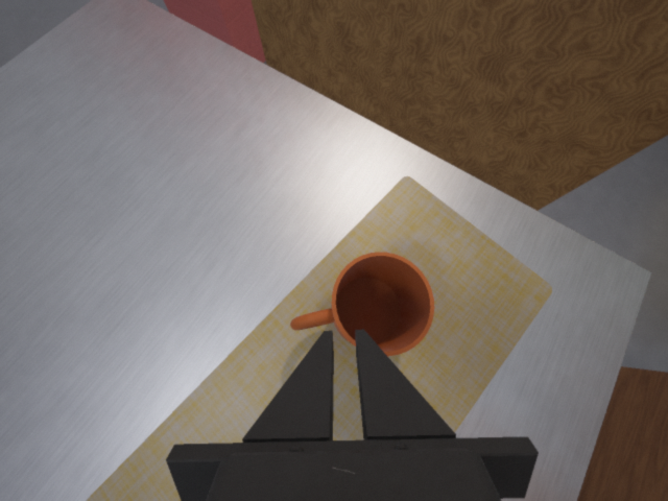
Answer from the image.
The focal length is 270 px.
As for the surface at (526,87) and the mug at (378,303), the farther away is the surface at (526,87).
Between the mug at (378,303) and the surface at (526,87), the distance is 0.493 m.
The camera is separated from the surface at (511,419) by 0.258 m.
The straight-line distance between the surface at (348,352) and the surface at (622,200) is 1.492 m.
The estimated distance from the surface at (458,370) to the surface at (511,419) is 0.064 m.
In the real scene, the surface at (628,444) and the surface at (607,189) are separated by 1.116 m, point to point.
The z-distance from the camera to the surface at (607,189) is 1.134 m.
